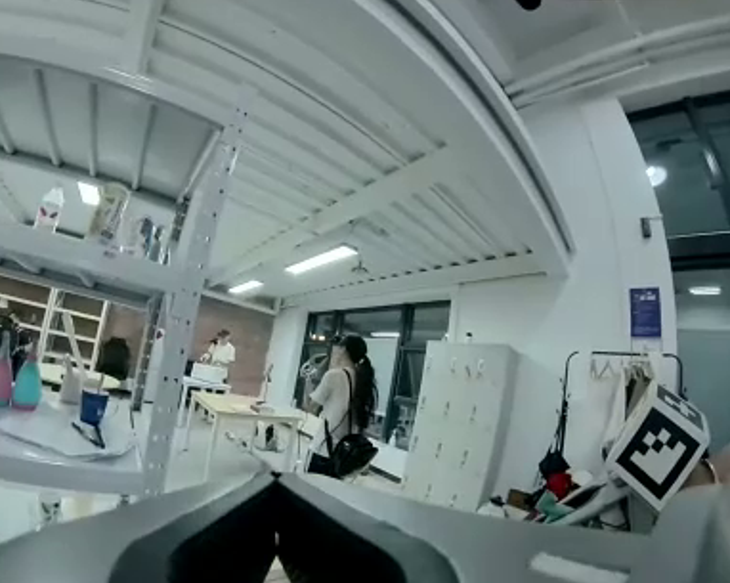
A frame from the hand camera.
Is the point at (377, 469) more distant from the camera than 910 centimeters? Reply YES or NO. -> NO
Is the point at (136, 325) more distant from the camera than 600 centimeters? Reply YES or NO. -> NO
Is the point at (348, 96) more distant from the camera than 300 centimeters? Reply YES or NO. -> NO
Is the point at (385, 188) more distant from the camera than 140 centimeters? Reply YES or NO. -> YES
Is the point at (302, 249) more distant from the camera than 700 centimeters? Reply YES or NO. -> NO
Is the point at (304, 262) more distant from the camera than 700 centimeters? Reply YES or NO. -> NO
